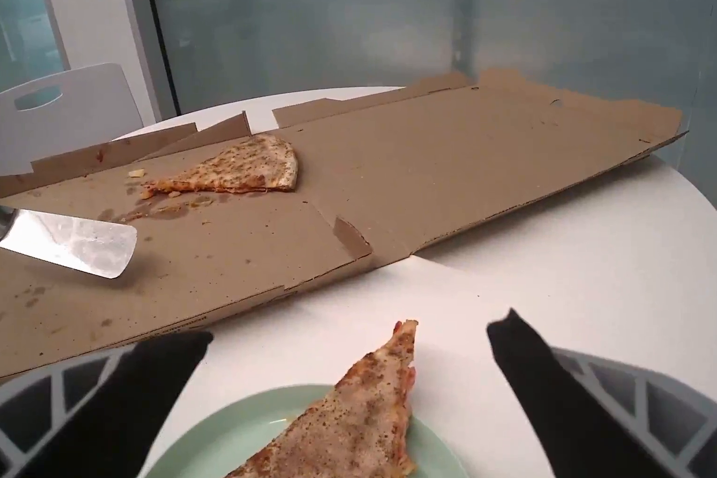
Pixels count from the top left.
In this photo, with respect to the bare blade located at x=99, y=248, does the pizza box located at x=409, y=167 appear left or right?
A. right B. left
Answer: A. right
Does the bare blade measure less than 30 mm in width?
A. No B. Yes
Answer: A. No
Toward the bare blade, does the pizza box located at x=409, y=167 need to move up or down in the image?
A. down B. up
Answer: A. down
